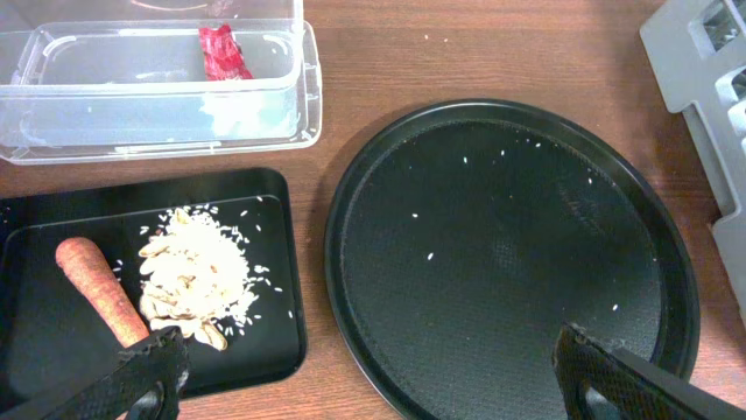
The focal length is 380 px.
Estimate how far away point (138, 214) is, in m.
0.36
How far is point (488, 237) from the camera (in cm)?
38.6
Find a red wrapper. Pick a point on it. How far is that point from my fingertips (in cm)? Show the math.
Where the fingertips would meet: at (370, 345), depth: about 9.5 cm
Red wrapper: at (224, 58), depth: about 42.5 cm
Forward = object depth - fingertip depth = 42.5 - 9.5 = 33.0 cm
Right of the fingertips: about -16.8 cm
Down from the fingertips: about -20.6 cm
Distance = sqrt(forward^2 + right^2 + down^2) = sqrt(33.0^2 + (-16.8)^2 + (-20.6)^2) = 42.4 cm
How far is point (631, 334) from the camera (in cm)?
35.9
